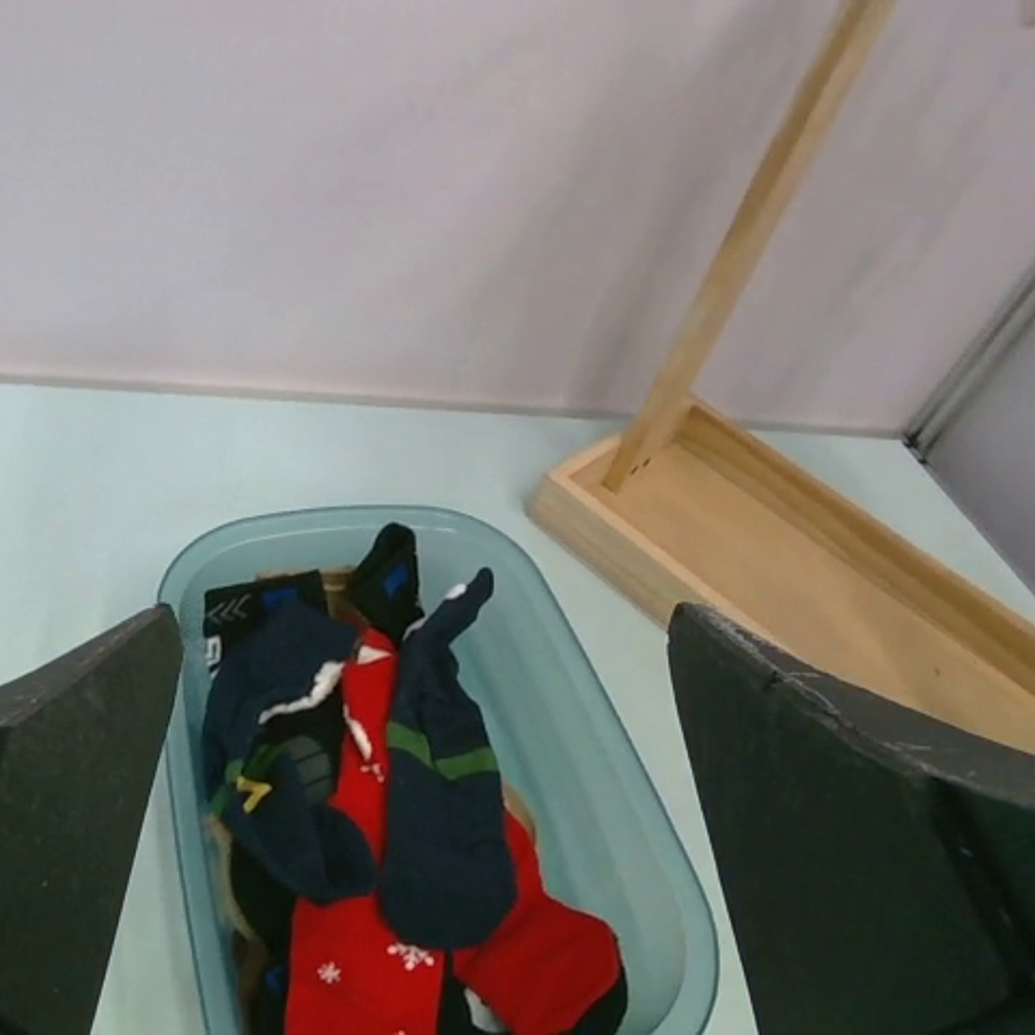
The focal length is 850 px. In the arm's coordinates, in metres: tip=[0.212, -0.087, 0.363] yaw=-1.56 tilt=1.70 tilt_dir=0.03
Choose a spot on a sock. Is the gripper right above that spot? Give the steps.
Sock: at (447, 882)
Spot straight below the gripper: below the picture
Gap right in the picture: about 0.077 m
Gap up in the picture: about 0.093 m
Picture right, in the arm's axes = (cos(yaw), sin(yaw)) = (cos(-1.56), sin(-1.56)) = (0.011, -1.000)
Picture up, in the arm's axes = (-sin(yaw), cos(yaw)) = (1.000, 0.011)
Move = gap right * picture right + gap up * picture up = 0.077 * (0.011, -1.000) + 0.093 * (1.000, 0.011) = (0.094, -0.076) m
Target = tip + move = (0.212, -0.087) + (0.094, -0.076) = (0.306, -0.163) m
Length of the move = sqrt(0.094^2 + (-0.076)^2) = 0.121 m
Lined up (within 0.02 m)? 0.121 >= 0.02, so no
